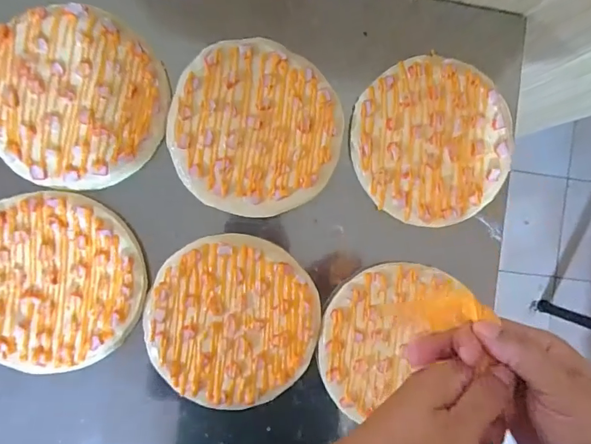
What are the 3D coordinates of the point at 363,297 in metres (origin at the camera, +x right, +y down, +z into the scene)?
(0.082, 0.090, 0.525)

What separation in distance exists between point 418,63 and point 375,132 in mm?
98

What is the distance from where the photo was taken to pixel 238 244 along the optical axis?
1.675 feet

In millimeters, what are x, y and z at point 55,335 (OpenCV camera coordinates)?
(-271, 128, 493)

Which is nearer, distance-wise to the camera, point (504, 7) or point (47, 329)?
point (47, 329)

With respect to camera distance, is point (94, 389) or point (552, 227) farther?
point (552, 227)

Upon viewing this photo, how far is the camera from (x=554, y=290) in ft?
4.32

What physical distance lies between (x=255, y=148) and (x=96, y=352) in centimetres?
29.2

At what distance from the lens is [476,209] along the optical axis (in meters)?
0.53

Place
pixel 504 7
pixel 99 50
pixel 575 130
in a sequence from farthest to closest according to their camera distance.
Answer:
pixel 575 130, pixel 504 7, pixel 99 50

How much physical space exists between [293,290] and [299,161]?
0.499 feet

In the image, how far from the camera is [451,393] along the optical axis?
25.8cm

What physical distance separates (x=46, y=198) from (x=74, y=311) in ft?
0.43

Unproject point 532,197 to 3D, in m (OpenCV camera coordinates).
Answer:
(0.692, -0.073, 1.275)

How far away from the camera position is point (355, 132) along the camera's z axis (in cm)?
53.0

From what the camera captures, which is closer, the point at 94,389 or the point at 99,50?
the point at 99,50

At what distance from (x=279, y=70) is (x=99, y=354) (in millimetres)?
385

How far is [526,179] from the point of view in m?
1.26

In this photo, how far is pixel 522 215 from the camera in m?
1.29

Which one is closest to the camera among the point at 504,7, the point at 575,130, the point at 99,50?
the point at 99,50

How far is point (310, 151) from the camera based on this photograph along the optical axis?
515 millimetres

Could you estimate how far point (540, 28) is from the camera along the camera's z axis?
1.961 feet

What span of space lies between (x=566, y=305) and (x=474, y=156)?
1.08m
